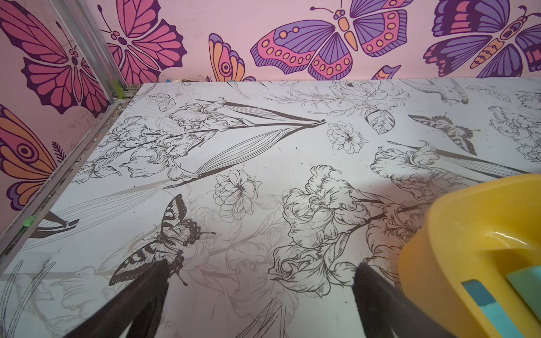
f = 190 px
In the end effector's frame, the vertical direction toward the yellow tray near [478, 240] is down.
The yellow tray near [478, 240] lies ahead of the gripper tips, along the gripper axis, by 6.8cm.
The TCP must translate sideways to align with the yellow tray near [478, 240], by 20.3cm right.
